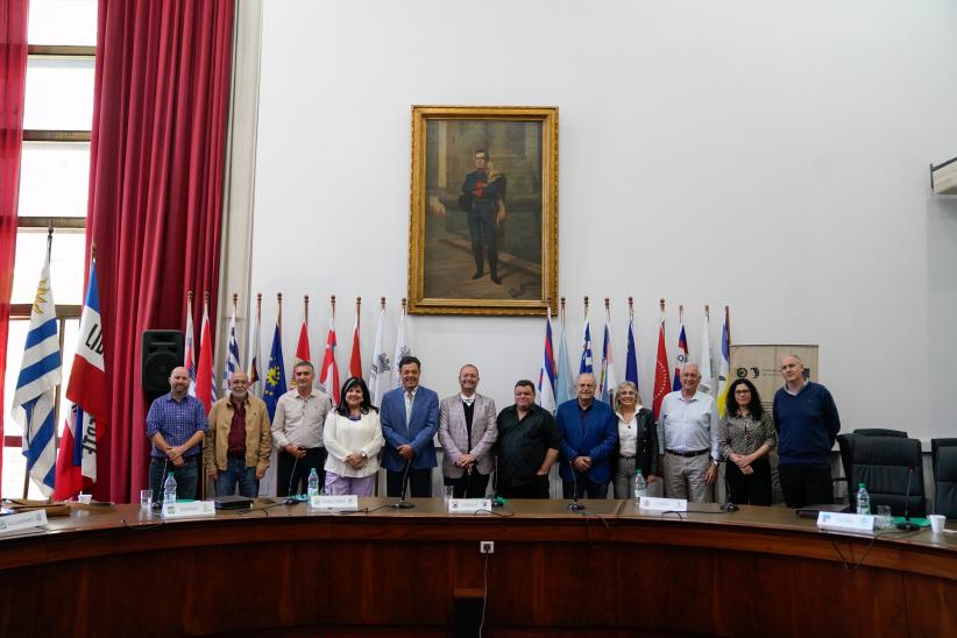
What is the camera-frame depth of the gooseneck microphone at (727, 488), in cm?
398.6
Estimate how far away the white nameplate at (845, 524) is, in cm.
337.7
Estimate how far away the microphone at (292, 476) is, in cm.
410.2
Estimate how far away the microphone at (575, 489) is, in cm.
396.1
